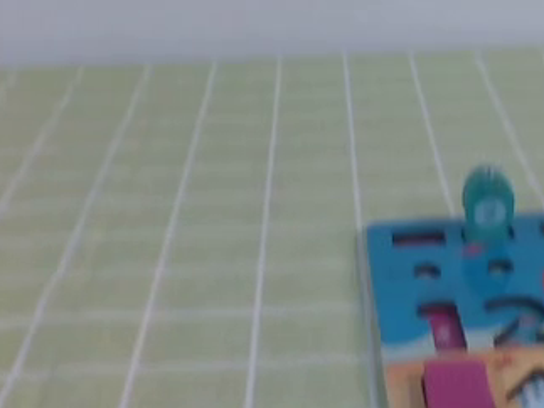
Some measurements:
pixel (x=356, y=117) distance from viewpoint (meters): 0.65
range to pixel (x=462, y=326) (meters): 0.41
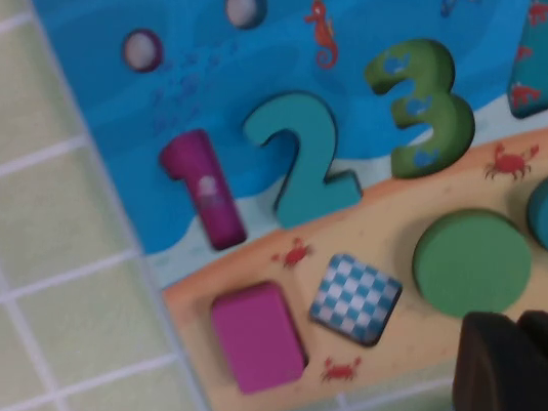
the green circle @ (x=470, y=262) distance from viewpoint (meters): 0.19
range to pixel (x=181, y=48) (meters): 0.19
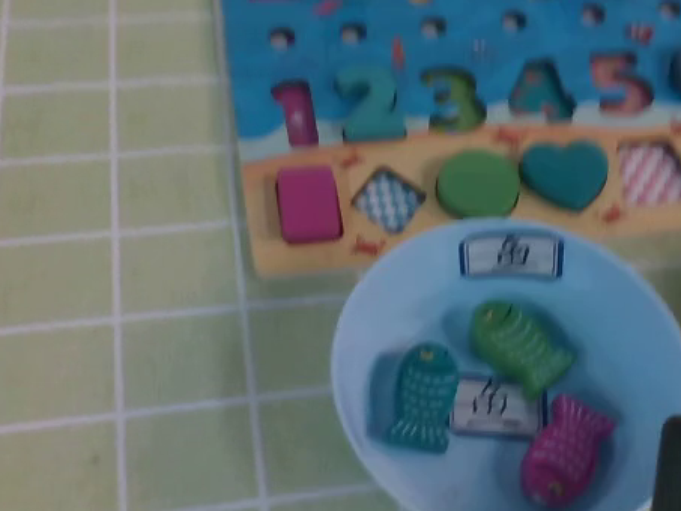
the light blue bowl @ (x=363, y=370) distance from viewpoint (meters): 0.33
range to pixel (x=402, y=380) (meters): 0.33
